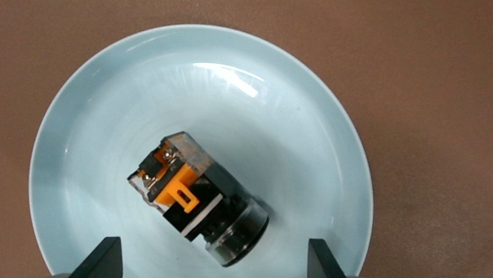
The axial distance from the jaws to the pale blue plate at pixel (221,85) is 17 millimeters.
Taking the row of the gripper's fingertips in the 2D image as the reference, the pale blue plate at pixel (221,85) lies above it.
